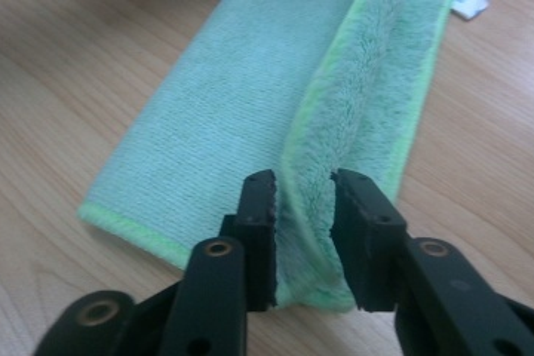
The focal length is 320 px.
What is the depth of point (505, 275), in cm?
12.7
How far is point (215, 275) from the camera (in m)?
0.060
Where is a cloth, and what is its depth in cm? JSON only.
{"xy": [246, 111], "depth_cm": 15.9}
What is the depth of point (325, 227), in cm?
10.9
